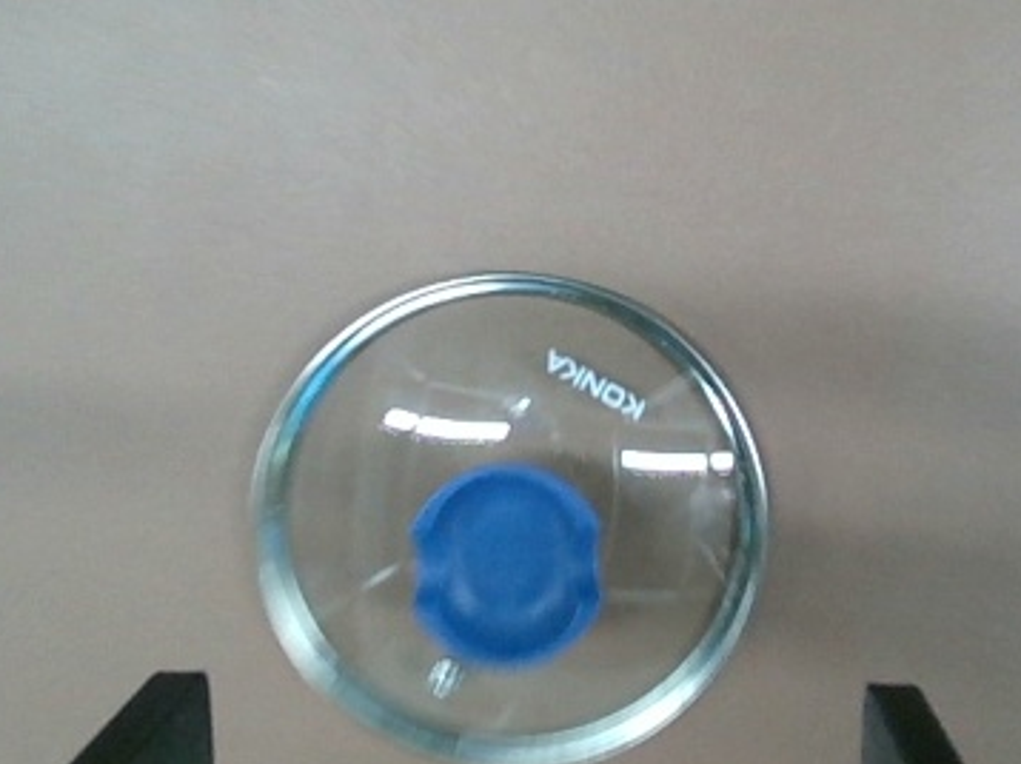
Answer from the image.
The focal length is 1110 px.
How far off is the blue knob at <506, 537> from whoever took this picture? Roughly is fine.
33 centimetres

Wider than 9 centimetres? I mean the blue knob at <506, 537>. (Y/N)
N

